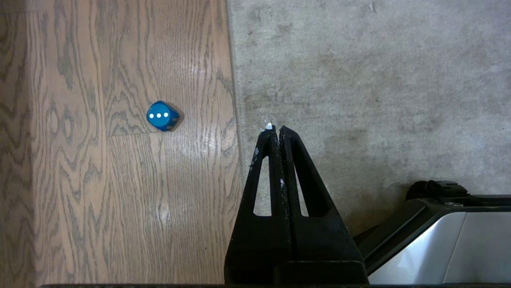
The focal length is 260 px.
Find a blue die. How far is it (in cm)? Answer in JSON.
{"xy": [162, 115], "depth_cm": 51.8}
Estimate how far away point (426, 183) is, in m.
0.523
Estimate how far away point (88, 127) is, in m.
0.576
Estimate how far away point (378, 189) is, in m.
0.557
